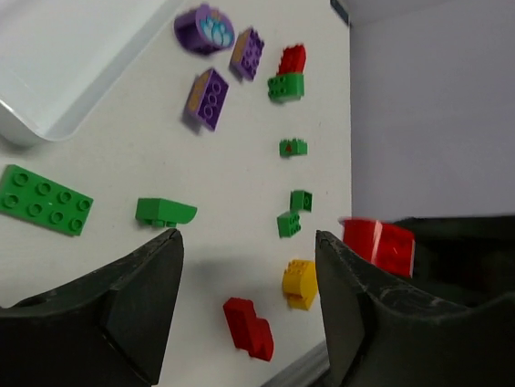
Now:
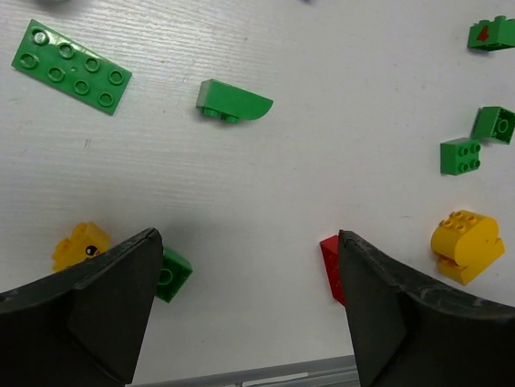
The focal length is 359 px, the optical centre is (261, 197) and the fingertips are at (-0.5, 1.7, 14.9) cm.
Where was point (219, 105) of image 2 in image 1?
[166, 217]
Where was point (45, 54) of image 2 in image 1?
[24, 193]
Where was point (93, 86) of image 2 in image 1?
[66, 215]
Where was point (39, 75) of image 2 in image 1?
[19, 212]
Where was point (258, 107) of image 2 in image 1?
[188, 213]
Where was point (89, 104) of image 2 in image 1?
[60, 231]
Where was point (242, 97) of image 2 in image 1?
[179, 208]
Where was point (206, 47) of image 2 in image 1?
[139, 172]
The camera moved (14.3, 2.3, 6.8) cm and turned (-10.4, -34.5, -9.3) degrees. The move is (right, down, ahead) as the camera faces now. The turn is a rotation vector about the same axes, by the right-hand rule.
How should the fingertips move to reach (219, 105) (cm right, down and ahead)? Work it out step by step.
Match in image 1: (166, 217)
Lens distortion: small
Corrected for the turn = (166, 217) rotated by (10.4, 34.5, 9.3) degrees = (393, 152)
Disparity in x = 393 - 219 = 174 px
Pixels from centre = 393 - 261 = 132 px
Depth = (focal length * move right - pixels from centre * move ahead) / disparity = (359 * 14.3 - 132 * 6.8) / 174 = (5133.7 - 897.6) / 174 = 4236.1 / 174 = 24.3 cm
Right of the camera = (x - centre x) * depth / focal length = (219 - 261) * 24.3 / 359 = -2.8 cm
Down from the camera = (y - centre y) * depth / focal length = (105 - 197) * 24.3 / 359 = -6.2 cm
From the fingertips = (right, down, depth) - fingertips = (-2.8, -6.2, 24.3) - (-0.5, 1.7, 14.9) = (-2.3, -7.9, 9.4) cm
Between the fingers? no
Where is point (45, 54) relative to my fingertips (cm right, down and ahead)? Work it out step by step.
Match in image 1: (24, 193)
Lens distortion: small
Corrected for the turn = (24, 193) rotated by (10.4, 34.5, 9.3) degrees = (273, 115)
Disparity in x = 273 - 45 = 228 px
Pixels from centre = 273 - 261 = 12 px
Depth = (focal length * move right - pixels from centre * move ahead) / disparity = (359 * 14.3 - 12 * 6.8) / 228 = (5133.7 - 81.6) / 228 = 5052.1 / 228 = 22.2 cm
Right of the camera ≈ -13.6 cm
Down from the camera ≈ -8.9 cm
From the fingertips = (right, down, depth) - fingertips = (-13.6, -8.9, 22.2) - (-0.5, 1.7, 14.9) = (-13.1, -10.6, 7.3) cm
Between the fingers? no
